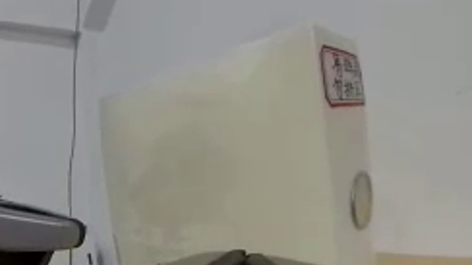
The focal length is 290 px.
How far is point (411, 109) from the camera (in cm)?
47.8
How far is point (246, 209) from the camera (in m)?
0.140
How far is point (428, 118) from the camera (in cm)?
45.9
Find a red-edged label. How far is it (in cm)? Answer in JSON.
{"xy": [343, 74], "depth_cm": 13.4}
